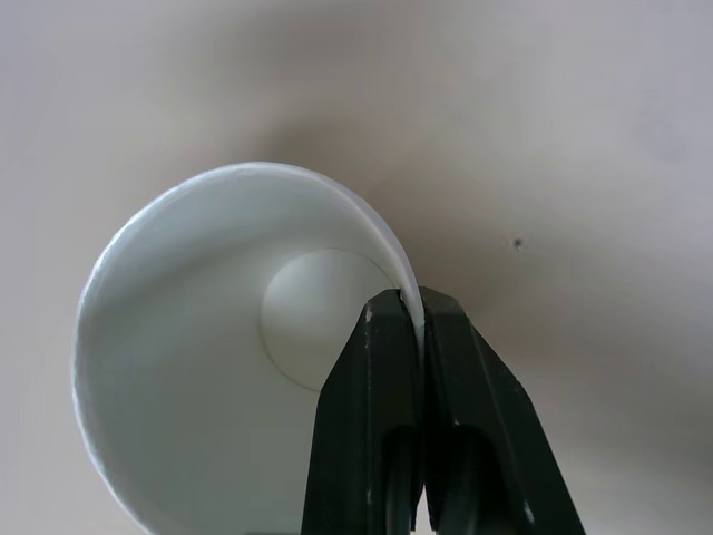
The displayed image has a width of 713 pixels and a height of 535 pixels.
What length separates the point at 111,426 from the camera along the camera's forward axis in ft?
0.284

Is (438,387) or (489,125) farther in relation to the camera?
(489,125)

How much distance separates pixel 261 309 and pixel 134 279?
0.205 feet

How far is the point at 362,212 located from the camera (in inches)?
3.11

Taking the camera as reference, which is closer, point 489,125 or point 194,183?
point 194,183

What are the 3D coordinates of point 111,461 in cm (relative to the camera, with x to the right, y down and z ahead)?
(-4.7, 3.7, 8.3)

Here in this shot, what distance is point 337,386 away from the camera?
0.066 m

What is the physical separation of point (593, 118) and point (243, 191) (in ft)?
0.401

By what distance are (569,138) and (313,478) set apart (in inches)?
5.45

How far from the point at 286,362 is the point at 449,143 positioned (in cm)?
9.6

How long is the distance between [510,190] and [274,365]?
0.102m

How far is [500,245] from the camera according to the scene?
0.506ft

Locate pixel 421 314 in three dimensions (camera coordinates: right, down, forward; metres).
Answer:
(0.011, 0.008, 0.077)

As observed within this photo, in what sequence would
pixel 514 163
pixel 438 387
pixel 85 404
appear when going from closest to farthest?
pixel 438 387, pixel 85 404, pixel 514 163

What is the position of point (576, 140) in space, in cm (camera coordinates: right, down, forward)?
(7.4, -4.3, 14.7)

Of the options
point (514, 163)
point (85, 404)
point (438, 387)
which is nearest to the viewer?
point (438, 387)

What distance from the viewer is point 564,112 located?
147mm

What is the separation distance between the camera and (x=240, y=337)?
5.63 inches

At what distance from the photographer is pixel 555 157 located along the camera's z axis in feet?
0.488

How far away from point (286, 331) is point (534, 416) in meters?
0.102

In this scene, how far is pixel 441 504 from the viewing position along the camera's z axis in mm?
66

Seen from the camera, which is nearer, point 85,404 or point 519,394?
point 519,394

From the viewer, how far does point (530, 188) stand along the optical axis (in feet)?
0.496
